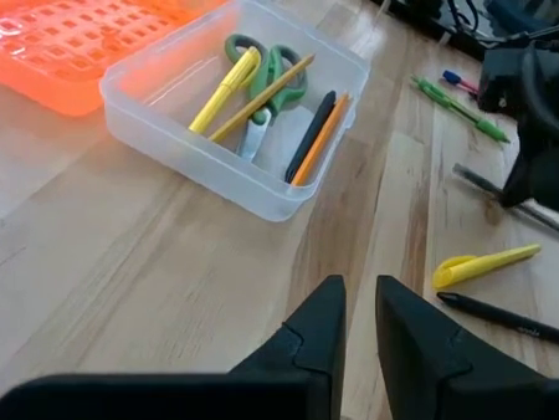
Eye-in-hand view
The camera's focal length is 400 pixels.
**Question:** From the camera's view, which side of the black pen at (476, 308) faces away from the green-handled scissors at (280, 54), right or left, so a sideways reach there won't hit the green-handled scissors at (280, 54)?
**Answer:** right

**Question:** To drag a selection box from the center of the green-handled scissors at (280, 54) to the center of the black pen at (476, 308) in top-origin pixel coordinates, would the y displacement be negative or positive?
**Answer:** positive

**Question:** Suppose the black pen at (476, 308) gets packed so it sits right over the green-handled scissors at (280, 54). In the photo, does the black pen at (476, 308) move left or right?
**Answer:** left

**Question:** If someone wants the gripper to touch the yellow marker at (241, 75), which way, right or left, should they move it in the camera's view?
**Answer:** left

